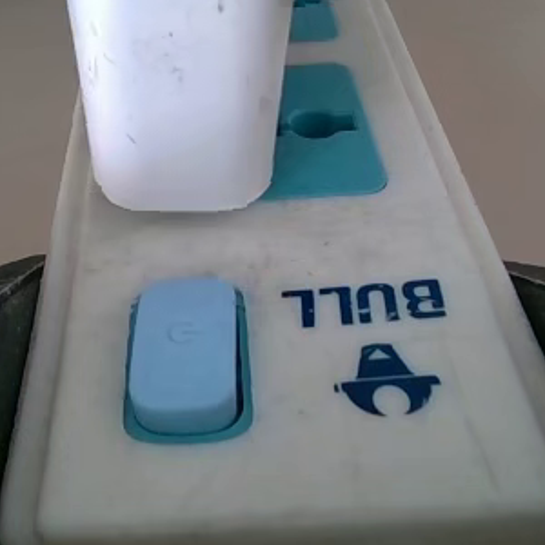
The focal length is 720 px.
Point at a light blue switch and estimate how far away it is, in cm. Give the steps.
Location: (184, 346)
Endpoints: (129, 356), (237, 356)
Apparent size = 237 - 129 = 108 px
Physical size ~ 1.1 cm
Distance from the camera = focal length * physical size / apparent size = 720 * 1.1 / 108 = 7.3 cm
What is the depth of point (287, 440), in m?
0.073
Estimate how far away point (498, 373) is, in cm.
7.6
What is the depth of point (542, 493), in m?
0.066
